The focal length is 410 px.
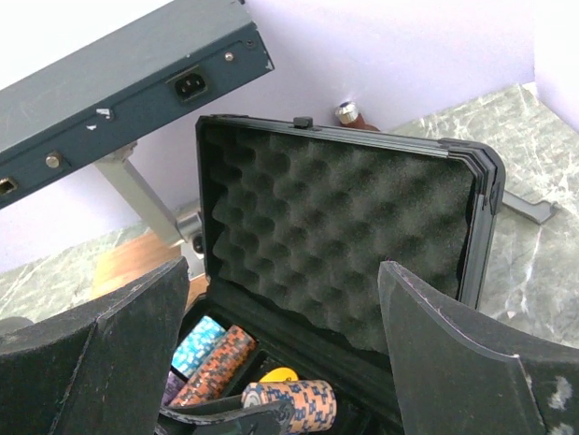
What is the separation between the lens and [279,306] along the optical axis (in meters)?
0.455

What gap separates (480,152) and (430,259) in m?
0.091

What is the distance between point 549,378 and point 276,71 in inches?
24.84

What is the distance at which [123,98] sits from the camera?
1.081 ft

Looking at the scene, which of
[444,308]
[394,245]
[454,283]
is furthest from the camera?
[394,245]

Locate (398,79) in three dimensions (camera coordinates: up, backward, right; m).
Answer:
(0.222, -0.647, 0.175)

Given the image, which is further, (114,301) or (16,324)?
(16,324)

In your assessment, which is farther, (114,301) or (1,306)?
(1,306)

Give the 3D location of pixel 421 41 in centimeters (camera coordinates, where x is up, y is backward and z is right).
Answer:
(26.7, -61.0, 20.1)

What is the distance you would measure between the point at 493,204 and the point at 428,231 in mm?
52

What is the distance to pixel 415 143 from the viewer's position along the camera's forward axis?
0.299 m

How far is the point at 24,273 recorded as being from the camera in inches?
32.10

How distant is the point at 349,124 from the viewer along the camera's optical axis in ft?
2.167

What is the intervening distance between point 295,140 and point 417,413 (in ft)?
1.018

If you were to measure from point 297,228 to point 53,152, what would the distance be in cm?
22.8

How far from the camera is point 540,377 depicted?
0.049 m

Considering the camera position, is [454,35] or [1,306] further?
[1,306]

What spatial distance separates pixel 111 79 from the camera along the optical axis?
36.1cm

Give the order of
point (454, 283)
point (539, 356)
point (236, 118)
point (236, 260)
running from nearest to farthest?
point (539, 356)
point (454, 283)
point (236, 118)
point (236, 260)

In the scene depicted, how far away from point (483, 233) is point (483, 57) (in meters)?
0.470

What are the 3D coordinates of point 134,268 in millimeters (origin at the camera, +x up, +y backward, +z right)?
(-83, -675, -258)

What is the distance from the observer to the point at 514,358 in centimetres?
5.8

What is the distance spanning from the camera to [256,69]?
0.343m
